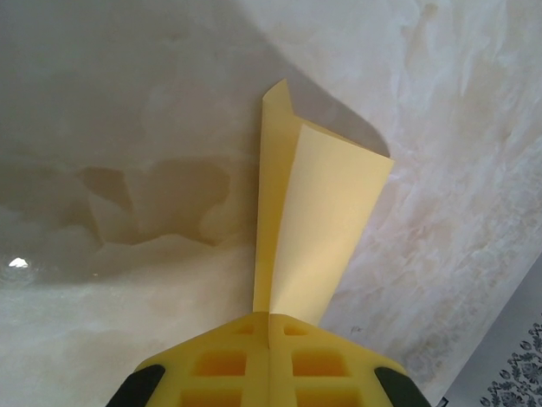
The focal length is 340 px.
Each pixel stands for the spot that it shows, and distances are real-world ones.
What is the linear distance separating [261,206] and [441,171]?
12.0cm

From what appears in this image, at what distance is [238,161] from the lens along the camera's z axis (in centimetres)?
10.1

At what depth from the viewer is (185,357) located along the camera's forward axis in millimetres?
67

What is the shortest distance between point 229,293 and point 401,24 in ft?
0.365

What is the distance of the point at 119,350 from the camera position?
0.105 m

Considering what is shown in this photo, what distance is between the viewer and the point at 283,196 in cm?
11.4

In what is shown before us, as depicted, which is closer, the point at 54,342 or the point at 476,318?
the point at 54,342

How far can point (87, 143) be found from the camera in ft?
0.242

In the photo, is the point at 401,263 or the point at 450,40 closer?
the point at 450,40

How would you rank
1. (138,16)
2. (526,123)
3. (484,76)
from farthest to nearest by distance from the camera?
(526,123)
(484,76)
(138,16)

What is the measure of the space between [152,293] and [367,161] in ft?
0.293

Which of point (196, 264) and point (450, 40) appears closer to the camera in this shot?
point (196, 264)

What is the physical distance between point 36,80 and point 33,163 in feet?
0.055

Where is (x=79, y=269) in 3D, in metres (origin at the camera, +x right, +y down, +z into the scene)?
(-0.049, 0.017, 0.085)

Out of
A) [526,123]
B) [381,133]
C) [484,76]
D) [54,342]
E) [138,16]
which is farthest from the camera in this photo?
[526,123]

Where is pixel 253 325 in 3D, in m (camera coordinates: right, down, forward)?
(-0.004, 0.029, 0.082)

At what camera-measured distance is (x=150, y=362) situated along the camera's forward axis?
65 mm

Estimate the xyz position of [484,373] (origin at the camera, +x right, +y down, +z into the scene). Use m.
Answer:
(0.357, 0.284, 0.564)

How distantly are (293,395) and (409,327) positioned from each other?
0.253 meters

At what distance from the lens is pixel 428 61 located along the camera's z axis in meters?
0.134

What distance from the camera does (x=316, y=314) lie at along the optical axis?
0.171m

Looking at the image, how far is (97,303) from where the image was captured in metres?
0.093

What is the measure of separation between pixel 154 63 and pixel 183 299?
7.2 centimetres
